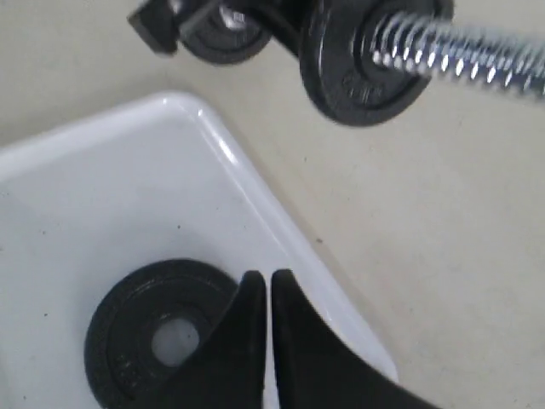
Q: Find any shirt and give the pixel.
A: shirt not visible
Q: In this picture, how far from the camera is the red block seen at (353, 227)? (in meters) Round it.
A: no red block in view
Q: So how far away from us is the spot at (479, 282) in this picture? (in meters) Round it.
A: 0.29m
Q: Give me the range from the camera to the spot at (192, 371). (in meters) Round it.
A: 0.07m
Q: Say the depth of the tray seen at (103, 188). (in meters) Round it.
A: 0.28m
